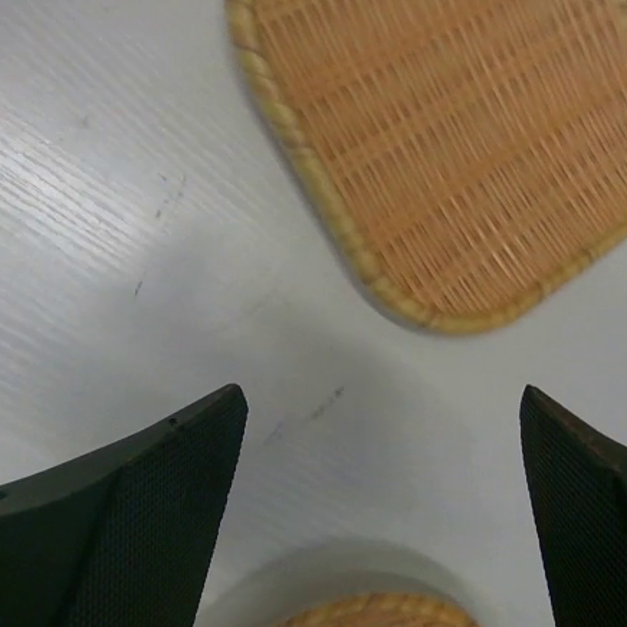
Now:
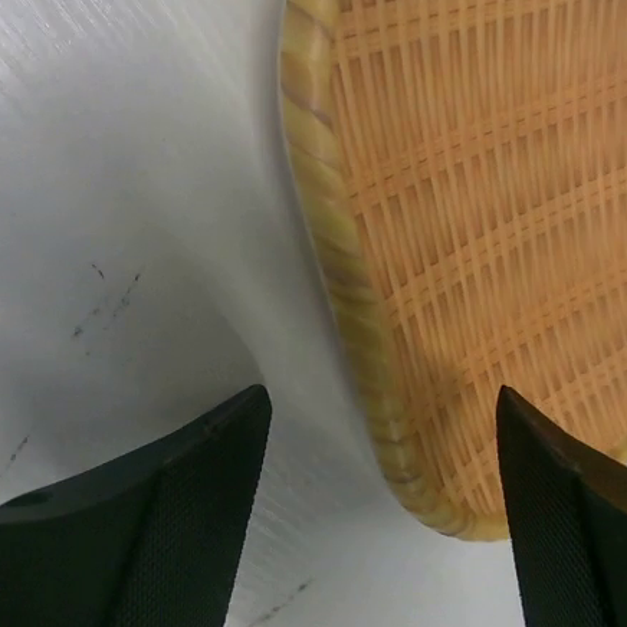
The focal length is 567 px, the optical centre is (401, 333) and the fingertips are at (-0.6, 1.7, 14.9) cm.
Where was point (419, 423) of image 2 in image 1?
[380, 245]
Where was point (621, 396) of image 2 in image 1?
[558, 227]
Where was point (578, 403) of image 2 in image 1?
[519, 236]
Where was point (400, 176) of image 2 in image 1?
[323, 86]
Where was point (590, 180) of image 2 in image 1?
[479, 73]
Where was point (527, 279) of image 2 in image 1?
[446, 149]
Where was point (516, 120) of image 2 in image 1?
[403, 41]
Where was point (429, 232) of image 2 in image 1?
[354, 119]
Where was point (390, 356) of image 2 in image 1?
[343, 197]
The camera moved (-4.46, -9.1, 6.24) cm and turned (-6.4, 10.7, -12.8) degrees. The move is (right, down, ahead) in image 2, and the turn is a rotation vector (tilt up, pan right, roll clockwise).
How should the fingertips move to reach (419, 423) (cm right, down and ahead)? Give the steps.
Match in image 1: (380, 245)
Lens distortion: small
Without the rotation = (380, 245) rotated by (6.4, -10.7, 12.8) degrees = (299, 162)
Parallax in y = 162 − 423 = -261 px
Pixels from centre = 162 − 333 = -171 px
Depth = (focal length × move down − pixels from centre × move ahead) ÷ parallax = (567 × (-9.1) − (-171) × 6.24) ÷ (-261) = (-5159.7 − (-1067.04)) ÷ (-261) = -4092.66 ÷ (-261) = 15.7 cm
Right of the camera = (x − centre x) × depth ÷ focal length = (419 − 401) × 15.7 ÷ 567 = 0.5 cm
Down from the camera = (y − centre y) × depth ÷ focal length = (423 − 333) × 15.7 ÷ 567 = 2.5 cm
Offset = (right, down, depth) − fingertips = (0.5, 2.5, 15.7) − (-0.6, 1.7, 14.9) = (1.1, 0.8, 0.8) cm
Between the fingers? maybe
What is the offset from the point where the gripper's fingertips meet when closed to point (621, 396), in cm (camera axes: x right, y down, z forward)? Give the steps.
Match in image 1: (558, 227)
Lens distortion: small
Without the rotation = (558, 227) rotated by (6.4, -10.7, 12.8) degrees = (478, 191)
Parallax in y = 191 − 396 = -205 px
Pixels from centre = 191 − 333 = -142 px
Depth = (focal length × move down − pixels from centre × move ahead) ÷ parallax = (567 × (-9.1) − (-142) × 6.24) ÷ (-205) = (-5159.7 − (-886.08)) ÷ (-205) = -4273.62 ÷ (-205) = 20.8 cm
Right of the camera = (x − centre x) × depth ÷ focal length = (621 − 401) × 20.8 ÷ 567 = 8.1 cm
Down from the camera = (y − centre y) × depth ÷ focal length = (396 − 333) × 20.8 ÷ 567 = 2.3 cm
Offset = (right, down, depth) − fingertips = (8.1, 2.3, 20.8) − (-0.6, 1.7, 14.9) = (8.7, 0.6, 5.9) cm
Between the fingers? no
